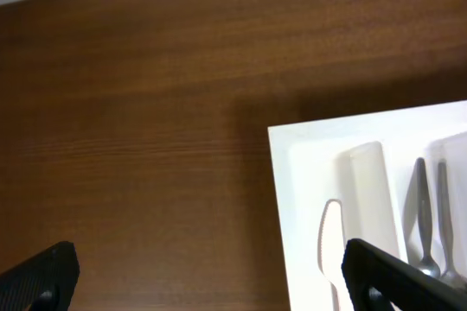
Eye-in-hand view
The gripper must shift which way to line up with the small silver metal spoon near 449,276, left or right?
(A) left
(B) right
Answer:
(B) right
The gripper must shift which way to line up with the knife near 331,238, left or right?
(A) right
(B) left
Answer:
(A) right
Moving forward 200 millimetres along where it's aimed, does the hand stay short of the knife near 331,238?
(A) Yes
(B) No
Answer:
(B) No
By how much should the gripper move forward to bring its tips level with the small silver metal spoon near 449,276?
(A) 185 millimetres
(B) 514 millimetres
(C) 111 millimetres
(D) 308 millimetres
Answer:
(C) 111 millimetres
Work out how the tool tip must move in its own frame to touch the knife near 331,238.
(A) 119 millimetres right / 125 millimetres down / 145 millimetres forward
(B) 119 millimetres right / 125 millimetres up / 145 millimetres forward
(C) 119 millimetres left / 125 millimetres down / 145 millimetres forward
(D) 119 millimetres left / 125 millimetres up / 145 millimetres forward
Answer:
(A) 119 millimetres right / 125 millimetres down / 145 millimetres forward
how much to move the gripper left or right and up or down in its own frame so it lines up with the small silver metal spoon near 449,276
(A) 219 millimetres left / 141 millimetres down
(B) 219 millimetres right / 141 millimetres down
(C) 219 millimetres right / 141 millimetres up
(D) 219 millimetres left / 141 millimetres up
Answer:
(B) 219 millimetres right / 141 millimetres down
